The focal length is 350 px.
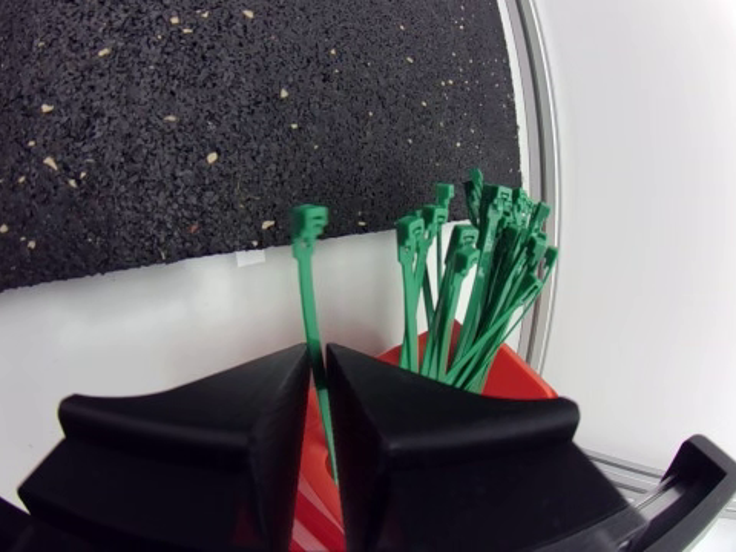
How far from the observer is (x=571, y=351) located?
0.46 meters

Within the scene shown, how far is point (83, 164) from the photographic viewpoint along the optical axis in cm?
8.6

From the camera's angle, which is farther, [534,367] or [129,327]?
[534,367]

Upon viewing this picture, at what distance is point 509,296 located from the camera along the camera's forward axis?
14.8cm

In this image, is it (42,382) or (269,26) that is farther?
(269,26)

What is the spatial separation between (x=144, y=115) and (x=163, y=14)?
4.6 cm

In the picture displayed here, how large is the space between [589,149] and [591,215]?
0.09 meters

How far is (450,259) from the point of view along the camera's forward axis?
0.408 ft

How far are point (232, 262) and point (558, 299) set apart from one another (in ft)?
1.54

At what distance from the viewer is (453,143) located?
24.1cm

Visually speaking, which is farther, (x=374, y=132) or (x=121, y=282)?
(x=374, y=132)

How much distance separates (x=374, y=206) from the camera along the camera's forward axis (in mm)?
191

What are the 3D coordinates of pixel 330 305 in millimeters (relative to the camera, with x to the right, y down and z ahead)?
(-21, 17, 192)

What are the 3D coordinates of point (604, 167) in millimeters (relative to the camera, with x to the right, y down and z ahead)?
(329, -139, 379)

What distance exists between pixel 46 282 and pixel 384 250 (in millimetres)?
181

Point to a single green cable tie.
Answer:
[304,284]

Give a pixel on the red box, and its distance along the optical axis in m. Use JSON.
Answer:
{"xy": [522, 376], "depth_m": 0.182}

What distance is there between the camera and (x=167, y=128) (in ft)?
0.35

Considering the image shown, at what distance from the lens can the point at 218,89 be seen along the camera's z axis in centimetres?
11.6
